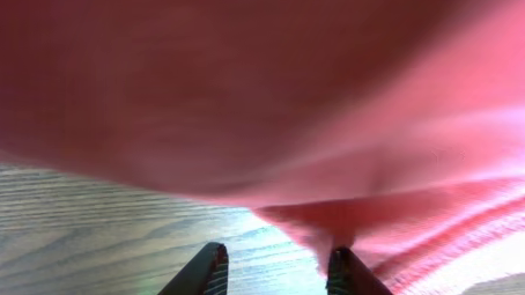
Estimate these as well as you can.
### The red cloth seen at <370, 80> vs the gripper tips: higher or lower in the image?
Higher

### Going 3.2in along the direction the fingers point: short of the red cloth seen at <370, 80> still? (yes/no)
No

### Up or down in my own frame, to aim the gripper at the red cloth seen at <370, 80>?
Up

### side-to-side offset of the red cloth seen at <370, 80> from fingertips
Right: 2.8cm

